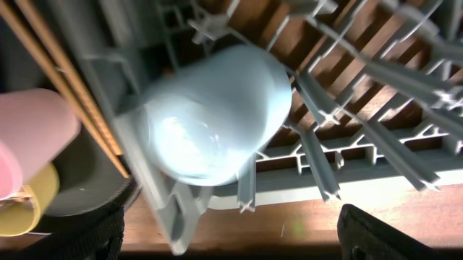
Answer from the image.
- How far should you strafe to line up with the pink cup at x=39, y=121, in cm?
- 15.9 centimetres left
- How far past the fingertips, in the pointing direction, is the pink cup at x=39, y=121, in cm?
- about 10.6 centimetres
